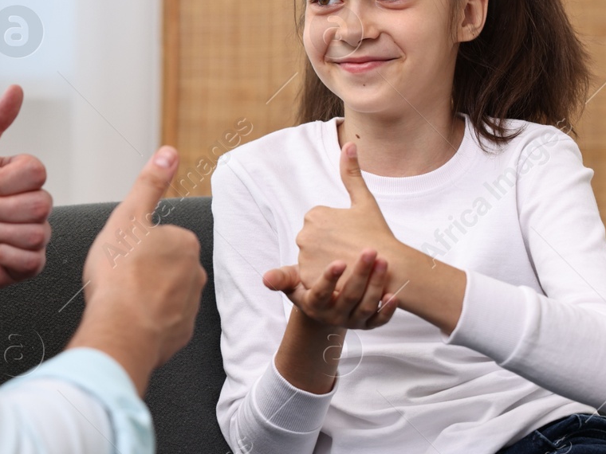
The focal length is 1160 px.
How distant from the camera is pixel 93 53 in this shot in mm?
2668

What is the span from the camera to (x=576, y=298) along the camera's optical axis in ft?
3.97

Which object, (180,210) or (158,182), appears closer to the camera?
(158,182)

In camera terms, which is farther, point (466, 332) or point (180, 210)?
point (180, 210)

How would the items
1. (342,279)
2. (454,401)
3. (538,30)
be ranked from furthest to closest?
1. (538,30)
2. (454,401)
3. (342,279)

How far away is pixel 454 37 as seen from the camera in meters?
1.44

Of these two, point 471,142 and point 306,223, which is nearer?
point 306,223

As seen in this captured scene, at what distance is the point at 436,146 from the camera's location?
56.1 inches

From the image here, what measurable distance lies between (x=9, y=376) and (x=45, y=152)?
152 cm

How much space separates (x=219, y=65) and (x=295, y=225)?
1.41 m

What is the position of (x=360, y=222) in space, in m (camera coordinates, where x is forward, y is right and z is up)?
(1.10, 0.05, 0.00)

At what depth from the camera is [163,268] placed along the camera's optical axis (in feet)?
2.46

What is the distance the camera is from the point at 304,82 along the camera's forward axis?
1630 millimetres

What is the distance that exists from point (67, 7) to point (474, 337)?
177cm

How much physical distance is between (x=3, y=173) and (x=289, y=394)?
1.21 ft

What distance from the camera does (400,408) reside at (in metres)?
1.25

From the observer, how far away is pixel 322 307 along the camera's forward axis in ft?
3.50

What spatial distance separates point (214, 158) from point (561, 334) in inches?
64.7

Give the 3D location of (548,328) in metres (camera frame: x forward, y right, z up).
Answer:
(1.13, 0.23, -0.10)

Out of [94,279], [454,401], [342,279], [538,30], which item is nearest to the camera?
[94,279]

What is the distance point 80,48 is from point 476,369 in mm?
1637

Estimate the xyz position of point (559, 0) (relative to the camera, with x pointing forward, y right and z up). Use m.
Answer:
(1.59, 0.34, 0.31)

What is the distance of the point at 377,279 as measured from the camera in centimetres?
105
